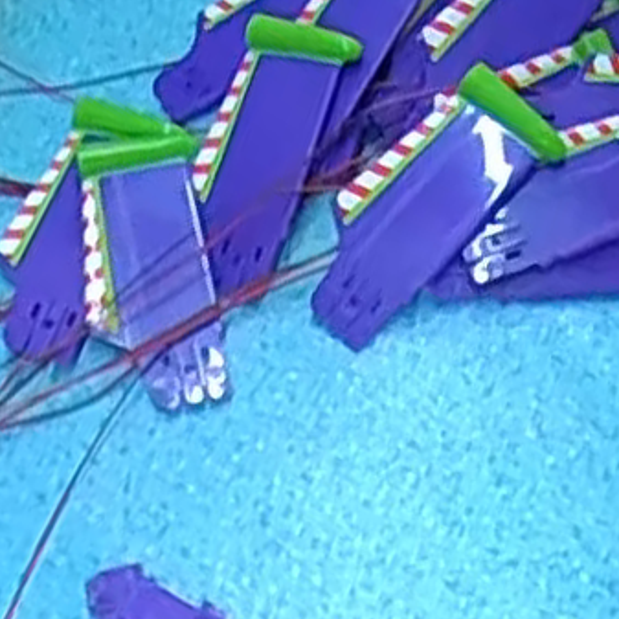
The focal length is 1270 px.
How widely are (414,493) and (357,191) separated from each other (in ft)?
0.300

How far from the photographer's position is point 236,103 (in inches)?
15.86

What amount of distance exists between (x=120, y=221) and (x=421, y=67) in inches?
4.16

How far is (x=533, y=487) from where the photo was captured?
356 mm

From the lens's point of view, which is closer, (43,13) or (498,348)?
(498,348)

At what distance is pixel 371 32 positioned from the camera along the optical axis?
1.304ft

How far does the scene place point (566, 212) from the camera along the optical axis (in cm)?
37.7

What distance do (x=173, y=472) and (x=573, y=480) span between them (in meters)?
0.113

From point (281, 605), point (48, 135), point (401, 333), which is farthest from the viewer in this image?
point (48, 135)

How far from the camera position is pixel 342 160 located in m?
0.395

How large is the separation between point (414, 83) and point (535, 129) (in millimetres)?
45

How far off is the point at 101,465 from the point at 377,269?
9.7cm

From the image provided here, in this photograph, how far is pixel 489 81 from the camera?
1.230 ft

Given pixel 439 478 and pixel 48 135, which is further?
pixel 48 135

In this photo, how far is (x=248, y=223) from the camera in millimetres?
390

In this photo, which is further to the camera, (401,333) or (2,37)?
(2,37)

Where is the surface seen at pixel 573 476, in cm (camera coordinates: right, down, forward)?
(7.5, 4.7, 35.7)

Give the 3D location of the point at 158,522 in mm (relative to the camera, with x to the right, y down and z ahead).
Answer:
(-41, 58, 358)

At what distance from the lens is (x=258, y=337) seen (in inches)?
15.08

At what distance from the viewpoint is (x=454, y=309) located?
1.256 ft

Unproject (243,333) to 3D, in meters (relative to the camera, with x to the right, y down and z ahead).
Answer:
(-0.020, 0.007, 0.384)

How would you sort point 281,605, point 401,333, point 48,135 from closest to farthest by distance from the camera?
point 281,605, point 401,333, point 48,135

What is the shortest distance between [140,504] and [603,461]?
0.427 ft
